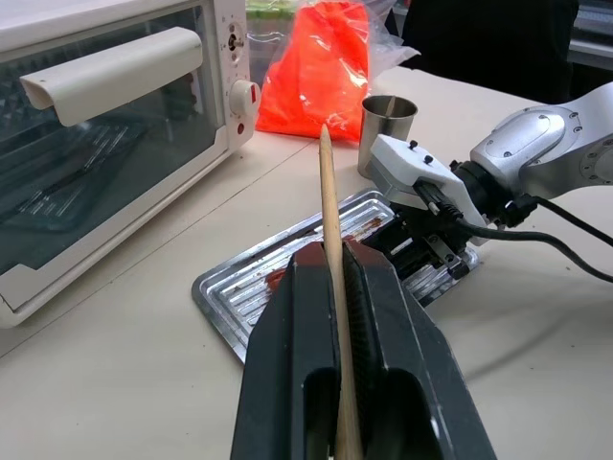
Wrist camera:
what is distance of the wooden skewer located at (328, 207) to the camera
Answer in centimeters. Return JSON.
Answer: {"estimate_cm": 11.6}
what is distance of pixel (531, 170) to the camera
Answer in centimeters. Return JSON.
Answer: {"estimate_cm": 26.3}
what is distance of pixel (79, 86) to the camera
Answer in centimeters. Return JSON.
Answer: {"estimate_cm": 20.8}
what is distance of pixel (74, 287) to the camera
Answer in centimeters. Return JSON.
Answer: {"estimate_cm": 31.5}
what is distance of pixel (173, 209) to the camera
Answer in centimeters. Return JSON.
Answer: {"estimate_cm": 39.7}
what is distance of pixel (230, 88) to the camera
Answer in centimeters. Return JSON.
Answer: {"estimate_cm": 39.1}
